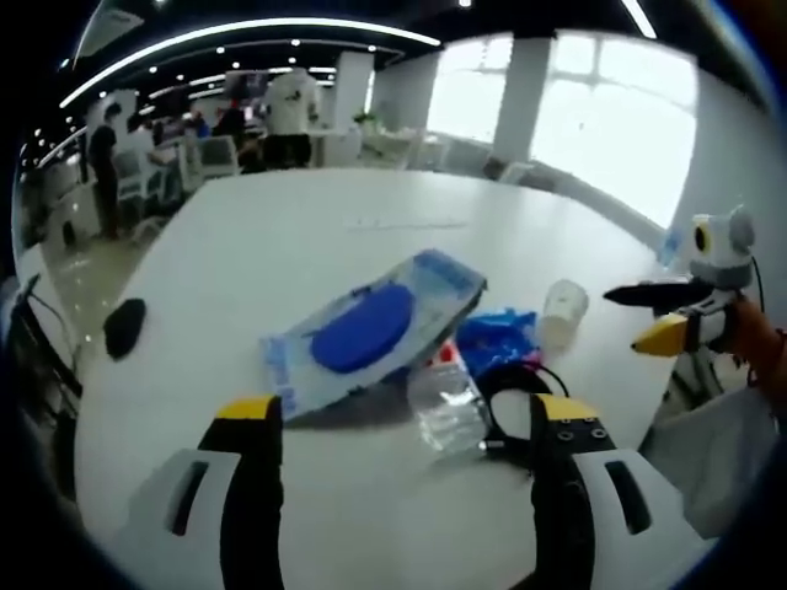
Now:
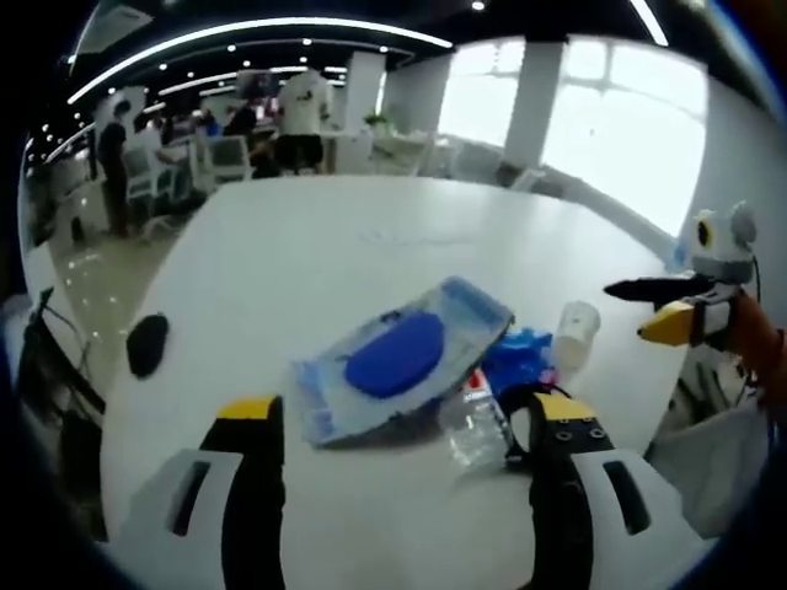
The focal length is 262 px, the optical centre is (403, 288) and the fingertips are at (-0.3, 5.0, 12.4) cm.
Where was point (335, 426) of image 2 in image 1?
[297, 403]
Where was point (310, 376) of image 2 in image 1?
[276, 353]
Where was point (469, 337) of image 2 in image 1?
[439, 305]
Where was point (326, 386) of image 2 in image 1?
[291, 363]
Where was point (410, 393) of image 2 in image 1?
[373, 367]
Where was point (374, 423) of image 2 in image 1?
[334, 398]
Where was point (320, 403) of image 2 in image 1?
[283, 380]
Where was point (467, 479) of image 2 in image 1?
[443, 466]
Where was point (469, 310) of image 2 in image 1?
[440, 278]
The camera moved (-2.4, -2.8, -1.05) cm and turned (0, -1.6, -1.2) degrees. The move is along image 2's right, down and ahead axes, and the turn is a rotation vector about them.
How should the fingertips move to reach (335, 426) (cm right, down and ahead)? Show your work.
In image 1: (297, 403)
Lens distortion: too large to triangulate
Depth ≈ 20.0 cm
Right of the camera ≈ -5.9 cm
Down from the camera ≈ 12.0 cm
From the fingertips = (right, down, depth) − fingertips = (-5.9, 12.0, 20.0) − (-0.3, 5.0, 12.4) = (-5.6, 7.0, 7.6) cm
Would the fingertips close on that exact spot? no
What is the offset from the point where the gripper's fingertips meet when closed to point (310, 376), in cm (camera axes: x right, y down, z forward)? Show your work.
In image 1: (276, 353)
Lens distortion: too large to triangulate
Depth ≈ 23.9 cm
Right of the camera ≈ -9.3 cm
Down from the camera ≈ 8.8 cm
From the fingertips = (right, down, depth) − fingertips = (-9.3, 8.8, 23.9) − (-0.3, 5.0, 12.4) = (-9.0, 3.8, 11.5) cm
Would the fingertips close on that exact spot? no
